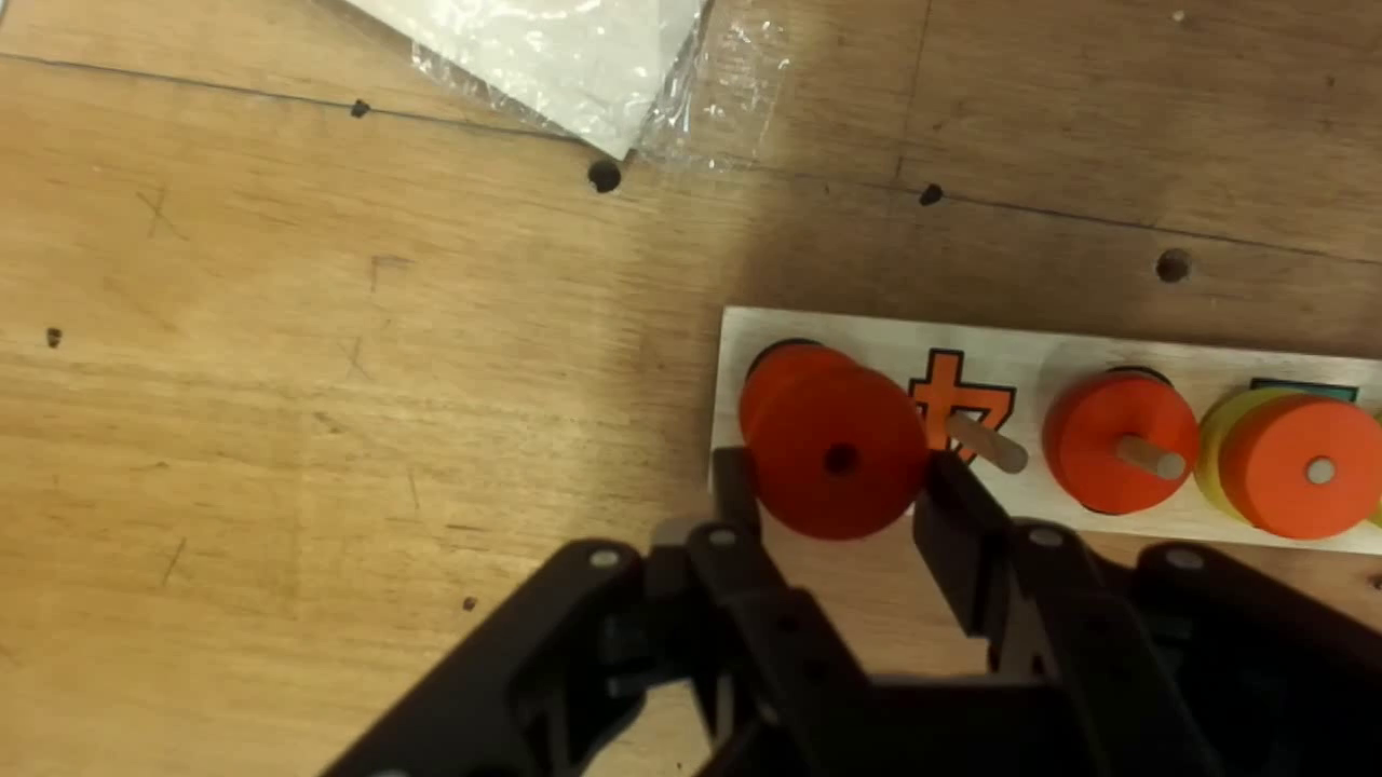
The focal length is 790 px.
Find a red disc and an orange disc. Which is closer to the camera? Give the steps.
Red disc: at (804, 454), depth ≈ 16.6 cm
Orange disc: at (1285, 454), depth ≈ 19.6 cm
Comparison: 16.6 < 19.6
Closer: red disc
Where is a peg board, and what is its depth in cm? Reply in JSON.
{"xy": [1016, 351], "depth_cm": 22.3}
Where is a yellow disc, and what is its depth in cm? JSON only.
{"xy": [1214, 439], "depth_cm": 21.4}
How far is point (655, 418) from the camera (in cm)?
23.0
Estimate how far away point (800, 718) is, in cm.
8.0
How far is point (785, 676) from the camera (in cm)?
8.7
